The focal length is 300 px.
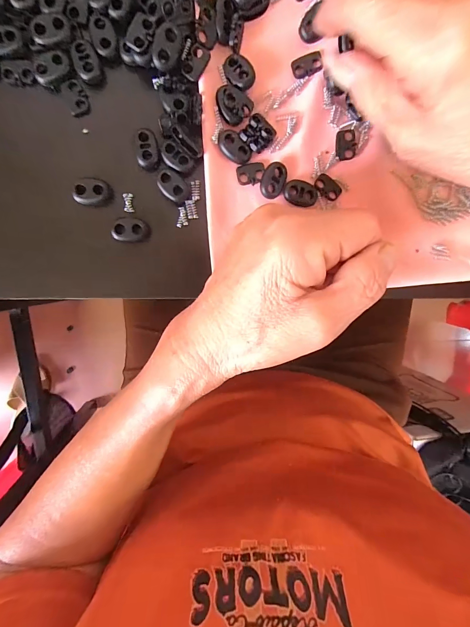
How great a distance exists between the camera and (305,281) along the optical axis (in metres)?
0.133

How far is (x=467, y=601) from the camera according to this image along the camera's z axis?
155mm

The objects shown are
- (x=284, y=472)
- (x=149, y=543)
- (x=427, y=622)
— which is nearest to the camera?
(x=427, y=622)

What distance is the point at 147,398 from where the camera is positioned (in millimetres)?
169

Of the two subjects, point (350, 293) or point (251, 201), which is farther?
point (251, 201)

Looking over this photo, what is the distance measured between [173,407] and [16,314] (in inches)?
23.36

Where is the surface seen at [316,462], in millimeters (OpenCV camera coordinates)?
(67, 123, 251)

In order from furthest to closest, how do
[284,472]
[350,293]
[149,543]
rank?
[284,472]
[149,543]
[350,293]

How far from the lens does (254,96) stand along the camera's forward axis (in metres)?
0.187

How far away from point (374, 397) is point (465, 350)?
2.585ft

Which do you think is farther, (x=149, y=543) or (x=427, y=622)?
(x=149, y=543)

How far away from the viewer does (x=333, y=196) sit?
19.7 centimetres

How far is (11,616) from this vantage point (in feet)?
0.562

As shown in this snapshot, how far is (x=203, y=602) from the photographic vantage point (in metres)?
0.157

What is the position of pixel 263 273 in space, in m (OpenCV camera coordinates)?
(0.012, -0.018, 0.135)

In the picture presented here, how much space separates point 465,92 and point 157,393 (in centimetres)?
18.7

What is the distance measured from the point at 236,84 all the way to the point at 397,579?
29.6cm

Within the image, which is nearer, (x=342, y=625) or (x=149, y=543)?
(x=342, y=625)

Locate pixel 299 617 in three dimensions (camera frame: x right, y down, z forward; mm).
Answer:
(34, 160, 161)

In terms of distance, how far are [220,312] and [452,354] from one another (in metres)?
1.153

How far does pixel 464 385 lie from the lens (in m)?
0.986

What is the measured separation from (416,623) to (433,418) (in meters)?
0.509

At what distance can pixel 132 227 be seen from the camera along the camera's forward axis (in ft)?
0.609
